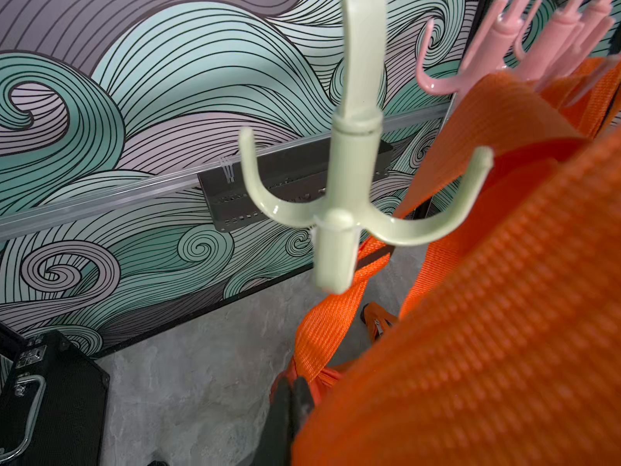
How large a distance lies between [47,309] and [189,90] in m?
0.558

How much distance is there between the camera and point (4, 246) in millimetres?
444

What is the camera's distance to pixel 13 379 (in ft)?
1.285

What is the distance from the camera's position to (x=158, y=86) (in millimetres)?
442

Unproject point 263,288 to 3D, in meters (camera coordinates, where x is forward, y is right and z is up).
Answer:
(0.820, -0.152, -0.167)

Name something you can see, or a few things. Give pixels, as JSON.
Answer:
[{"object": "orange strap", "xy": [529, 303]}, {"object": "pale green hook", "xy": [351, 173]}]

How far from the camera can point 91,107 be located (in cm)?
41.0

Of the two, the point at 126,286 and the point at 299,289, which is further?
the point at 299,289

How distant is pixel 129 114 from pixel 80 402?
20.48 inches

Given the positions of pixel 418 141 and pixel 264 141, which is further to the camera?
pixel 418 141

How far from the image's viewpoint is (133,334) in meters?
0.698

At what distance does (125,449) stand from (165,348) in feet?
0.663

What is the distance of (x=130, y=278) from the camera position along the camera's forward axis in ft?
1.993

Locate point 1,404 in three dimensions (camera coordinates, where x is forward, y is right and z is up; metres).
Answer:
(0.366, -0.483, -0.250)

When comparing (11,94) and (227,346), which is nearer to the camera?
(11,94)

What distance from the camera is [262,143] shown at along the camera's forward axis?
594 millimetres

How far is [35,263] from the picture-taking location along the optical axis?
0.486 meters

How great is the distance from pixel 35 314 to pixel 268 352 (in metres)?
0.534
